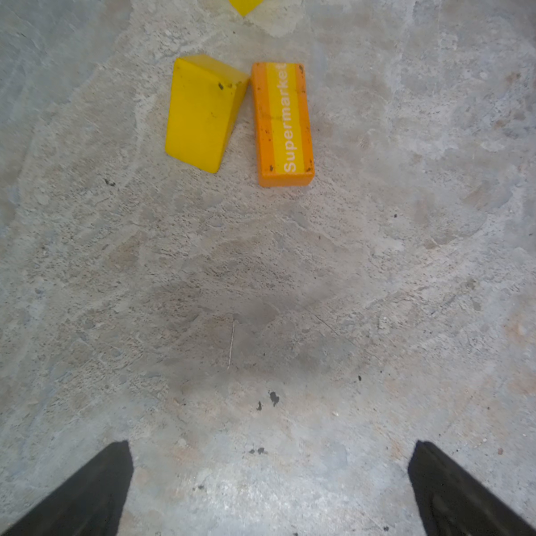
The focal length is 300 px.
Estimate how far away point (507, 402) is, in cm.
18.3
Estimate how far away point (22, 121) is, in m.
0.150
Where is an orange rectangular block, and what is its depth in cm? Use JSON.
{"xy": [284, 140], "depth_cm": 15.6}
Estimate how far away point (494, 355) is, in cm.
18.3
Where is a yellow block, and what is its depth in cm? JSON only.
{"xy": [210, 86], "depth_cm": 13.8}
